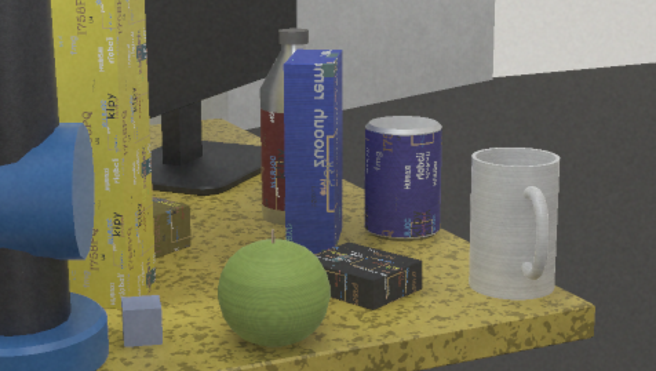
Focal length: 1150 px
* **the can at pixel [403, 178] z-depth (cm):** 110
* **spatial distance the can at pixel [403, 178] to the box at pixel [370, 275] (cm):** 18
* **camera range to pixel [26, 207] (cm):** 76
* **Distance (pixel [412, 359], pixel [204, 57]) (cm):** 61
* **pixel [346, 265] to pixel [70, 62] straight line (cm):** 28
